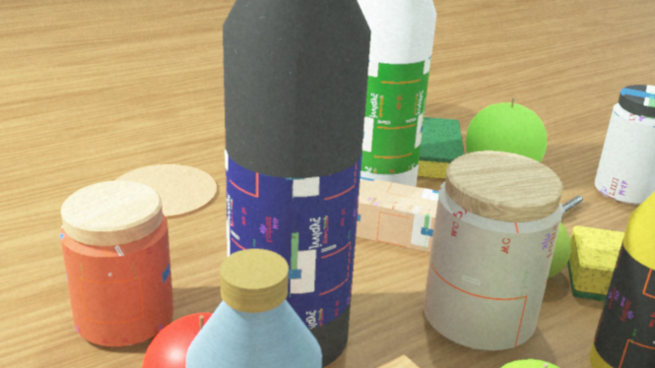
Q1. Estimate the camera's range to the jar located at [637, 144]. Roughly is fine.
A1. ~695 mm

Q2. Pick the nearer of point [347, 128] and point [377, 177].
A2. point [347, 128]

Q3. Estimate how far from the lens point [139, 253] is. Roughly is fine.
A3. ~480 mm

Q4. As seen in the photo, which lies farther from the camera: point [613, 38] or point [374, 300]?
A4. point [613, 38]

